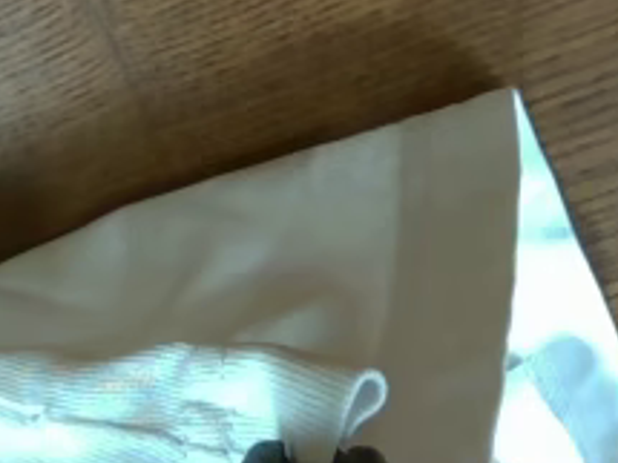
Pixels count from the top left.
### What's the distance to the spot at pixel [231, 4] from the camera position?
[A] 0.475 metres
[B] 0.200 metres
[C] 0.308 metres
[B]

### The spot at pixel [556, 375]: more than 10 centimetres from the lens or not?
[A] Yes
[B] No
[A]

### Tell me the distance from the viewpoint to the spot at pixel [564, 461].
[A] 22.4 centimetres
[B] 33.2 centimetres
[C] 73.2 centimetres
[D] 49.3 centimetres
[A]

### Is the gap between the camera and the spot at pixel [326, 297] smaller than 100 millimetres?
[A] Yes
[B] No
[B]

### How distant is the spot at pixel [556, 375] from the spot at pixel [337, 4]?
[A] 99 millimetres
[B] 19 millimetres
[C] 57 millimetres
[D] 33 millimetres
[A]

